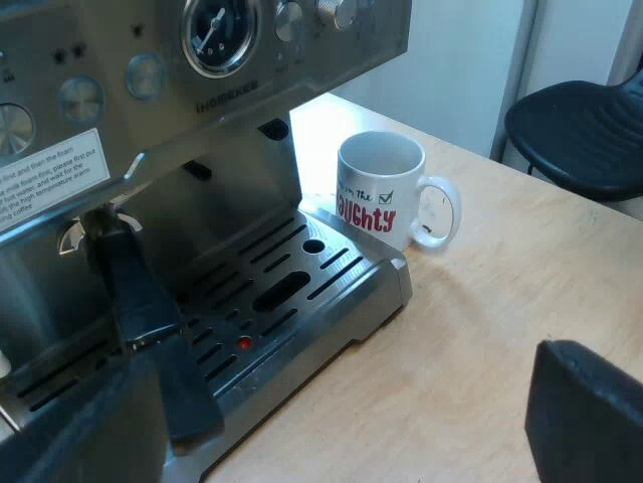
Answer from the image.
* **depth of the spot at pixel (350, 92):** 169.4cm
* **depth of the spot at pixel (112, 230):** 28.8cm
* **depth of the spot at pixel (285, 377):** 42.6cm
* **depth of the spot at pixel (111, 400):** 9.5cm
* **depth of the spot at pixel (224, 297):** 46.3cm
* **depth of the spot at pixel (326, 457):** 42.1cm
